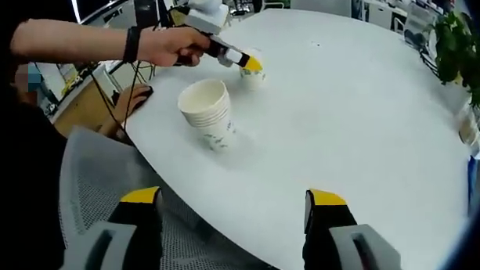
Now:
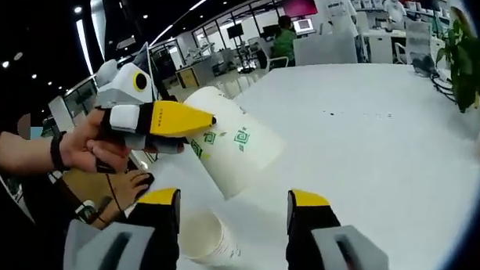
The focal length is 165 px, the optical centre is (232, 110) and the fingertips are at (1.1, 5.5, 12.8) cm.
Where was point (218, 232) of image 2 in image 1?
[221, 90]
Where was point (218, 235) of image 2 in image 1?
[219, 92]
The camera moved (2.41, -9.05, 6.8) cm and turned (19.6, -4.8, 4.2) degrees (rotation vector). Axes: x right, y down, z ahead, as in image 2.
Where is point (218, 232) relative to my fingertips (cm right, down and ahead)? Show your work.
Match in image 1: (221, 90)
Lens distortion: too large to triangulate
Depth ~ 16.8 cm
Right of the camera ~ -1.8 cm
Down from the camera ~ 15.5 cm
Offset = (right, down, depth) - fingertips = (-1.8, 15.5, 16.8) - (1.1, 5.5, 12.8) = (-2.9, 10.0, 4.0) cm
Would closing now pinch that exact spot? no
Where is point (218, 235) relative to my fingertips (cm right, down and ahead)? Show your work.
Match in image 1: (219, 92)
Lens distortion: too large to triangulate
Depth ~ 16.4 cm
Right of the camera ~ -1.9 cm
Down from the camera ~ 15.7 cm
Offset = (right, down, depth) - fingertips = (-1.9, 15.7, 16.4) - (1.1, 5.5, 12.8) = (-3.0, 10.2, 3.6) cm
Would closing now pinch that exact spot? no
